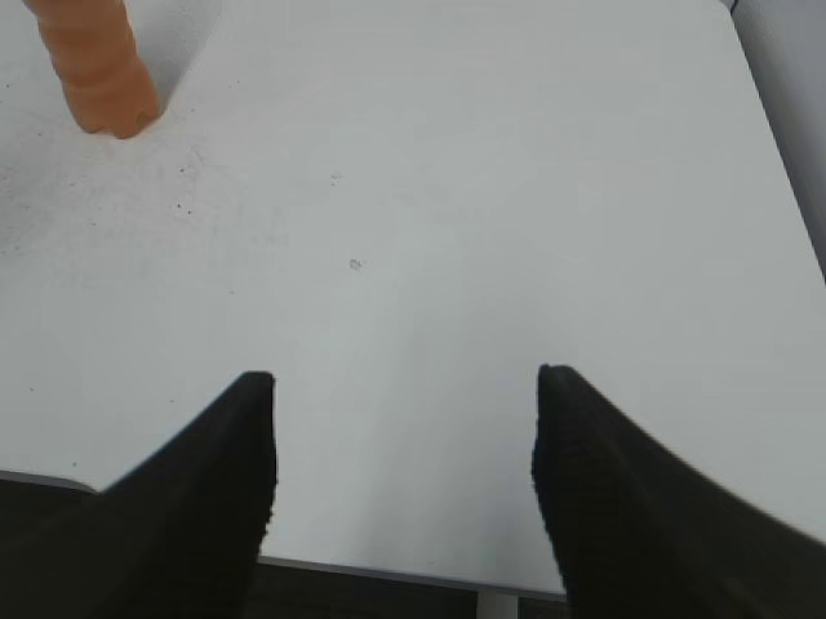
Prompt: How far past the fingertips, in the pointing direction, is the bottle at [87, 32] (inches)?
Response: 13

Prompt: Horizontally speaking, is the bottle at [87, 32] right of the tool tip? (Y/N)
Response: N

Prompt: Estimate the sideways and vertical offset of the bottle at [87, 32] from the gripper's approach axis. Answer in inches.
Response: 8 to the left, 2 up

